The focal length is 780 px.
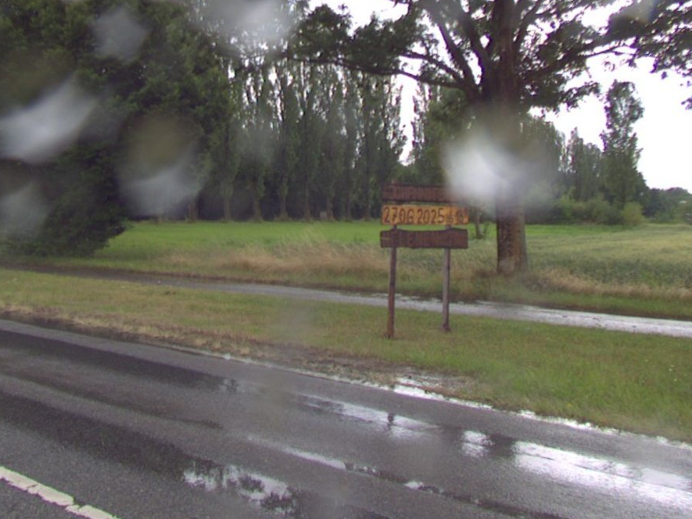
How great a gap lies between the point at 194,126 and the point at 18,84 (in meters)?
4.68

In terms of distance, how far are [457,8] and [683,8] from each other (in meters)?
4.00

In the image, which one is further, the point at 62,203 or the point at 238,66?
the point at 62,203

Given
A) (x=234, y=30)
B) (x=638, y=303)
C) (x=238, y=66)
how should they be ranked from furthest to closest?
1. (x=238, y=66)
2. (x=234, y=30)
3. (x=638, y=303)

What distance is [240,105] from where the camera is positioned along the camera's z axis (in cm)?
2249

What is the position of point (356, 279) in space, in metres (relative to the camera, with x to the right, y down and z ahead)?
(0.15, 0.39, 16.40)

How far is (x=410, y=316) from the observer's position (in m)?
11.0

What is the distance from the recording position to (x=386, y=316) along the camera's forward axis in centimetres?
1107

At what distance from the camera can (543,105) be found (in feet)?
49.3

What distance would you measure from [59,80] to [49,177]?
293cm

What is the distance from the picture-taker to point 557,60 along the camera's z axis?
50.7ft

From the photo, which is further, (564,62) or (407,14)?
(407,14)

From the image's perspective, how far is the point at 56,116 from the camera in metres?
19.0

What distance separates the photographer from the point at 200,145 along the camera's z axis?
21.1m

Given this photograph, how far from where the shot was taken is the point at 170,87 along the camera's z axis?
19.5 metres

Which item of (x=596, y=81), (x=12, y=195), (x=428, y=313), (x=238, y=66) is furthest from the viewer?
(x=12, y=195)

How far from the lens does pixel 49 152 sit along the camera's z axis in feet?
66.5

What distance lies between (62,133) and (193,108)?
4.86 m

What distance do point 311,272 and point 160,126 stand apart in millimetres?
5764

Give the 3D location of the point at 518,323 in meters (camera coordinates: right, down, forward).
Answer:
(2.15, 0.78, 10.60)

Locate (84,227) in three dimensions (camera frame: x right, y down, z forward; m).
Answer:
(-7.36, -0.81, 21.14)

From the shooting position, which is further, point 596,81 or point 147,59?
point 147,59

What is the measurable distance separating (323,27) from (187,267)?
6.69 m
